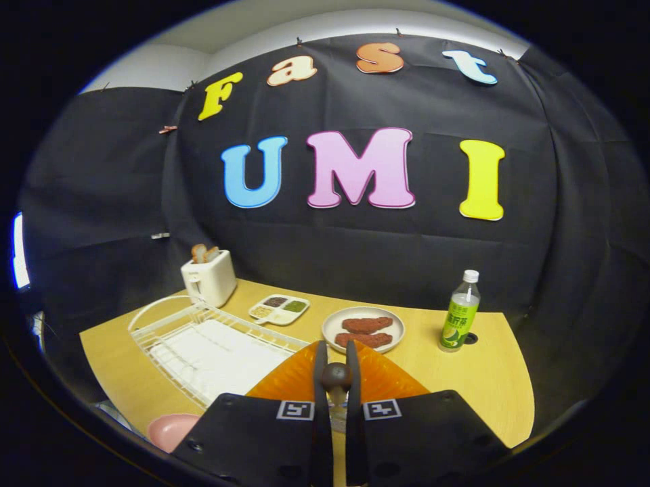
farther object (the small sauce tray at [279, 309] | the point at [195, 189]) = the point at [195, 189]
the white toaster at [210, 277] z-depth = 60 cm
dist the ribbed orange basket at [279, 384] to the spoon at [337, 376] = 3 cm
